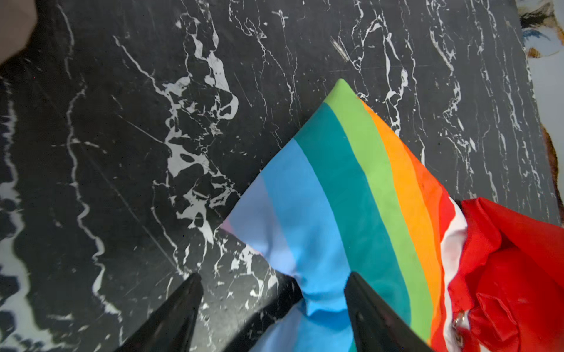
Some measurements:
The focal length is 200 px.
Operator: For this image, determine the depth of the surface at (x=81, y=130). Roughly is fine.
Robot: 12 cm
Operator: Give the depth of the surface at (x=369, y=36) relative to the camera. Roughly is fine.
Robot: 22 cm
Operator: which one closer to camera, the surface at (x=478, y=181) or the surface at (x=197, y=68)?
Robot: the surface at (x=197, y=68)
Operator: What's the distance to the surface at (x=228, y=72) from the camera position? Roughly is fine.
Robot: 16 cm
Operator: Relative to the camera, is the surface at (x=46, y=235) nearer than the surface at (x=502, y=145)?
Robot: yes
